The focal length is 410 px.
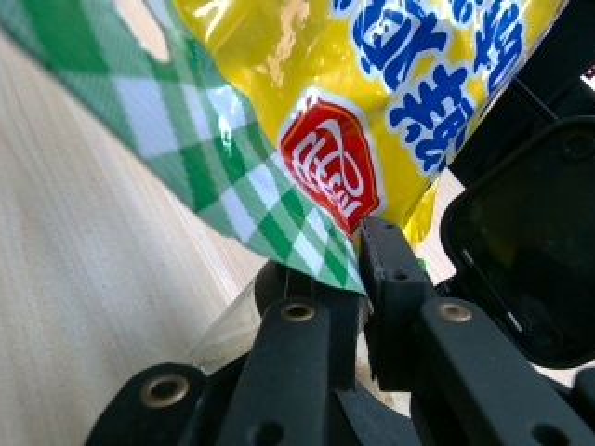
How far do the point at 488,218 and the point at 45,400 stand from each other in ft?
0.561

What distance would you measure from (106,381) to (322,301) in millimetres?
110

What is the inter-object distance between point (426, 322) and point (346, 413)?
2.5 centimetres

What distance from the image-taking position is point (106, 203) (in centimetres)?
20.0

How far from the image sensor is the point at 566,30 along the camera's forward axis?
66.88 inches

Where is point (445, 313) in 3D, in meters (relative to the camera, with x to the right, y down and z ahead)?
(0.026, 0.016, 0.070)

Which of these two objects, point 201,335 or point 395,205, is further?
point 201,335

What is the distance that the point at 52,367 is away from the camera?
14.4cm

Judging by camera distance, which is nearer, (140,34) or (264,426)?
(264,426)

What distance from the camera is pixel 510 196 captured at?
0.151 m

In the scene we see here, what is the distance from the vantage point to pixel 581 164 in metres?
0.136

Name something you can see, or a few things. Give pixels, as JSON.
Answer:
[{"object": "bag", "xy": [281, 93]}]

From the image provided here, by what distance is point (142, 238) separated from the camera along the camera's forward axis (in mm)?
199

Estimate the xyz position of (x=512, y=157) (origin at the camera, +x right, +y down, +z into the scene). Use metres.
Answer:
(0.083, -0.025, 0.151)

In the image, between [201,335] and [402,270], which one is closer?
[402,270]

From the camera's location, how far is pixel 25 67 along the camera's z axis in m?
0.226

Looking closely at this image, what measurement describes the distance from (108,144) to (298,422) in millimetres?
216

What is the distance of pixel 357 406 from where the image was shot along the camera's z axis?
0.080 metres
